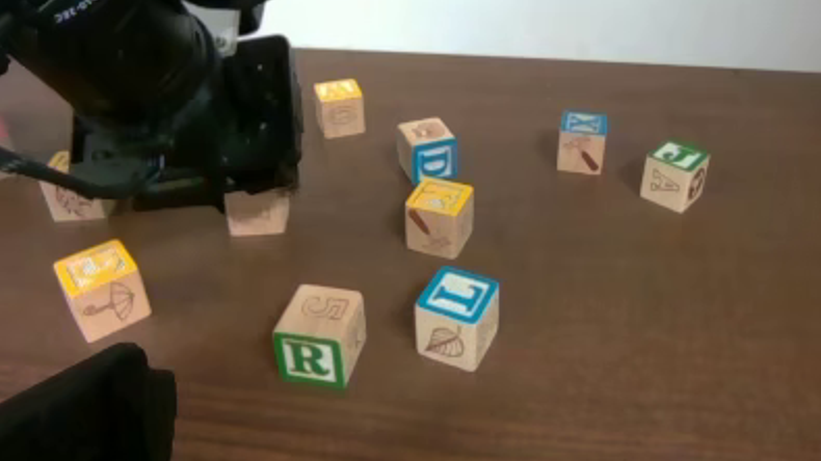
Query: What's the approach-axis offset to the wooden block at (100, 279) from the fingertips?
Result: Around 0.182 m.
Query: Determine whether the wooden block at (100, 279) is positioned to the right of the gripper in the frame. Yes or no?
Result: No.
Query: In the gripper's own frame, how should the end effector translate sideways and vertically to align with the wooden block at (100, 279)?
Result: Left: 0.179 m / down: 0.117 m.
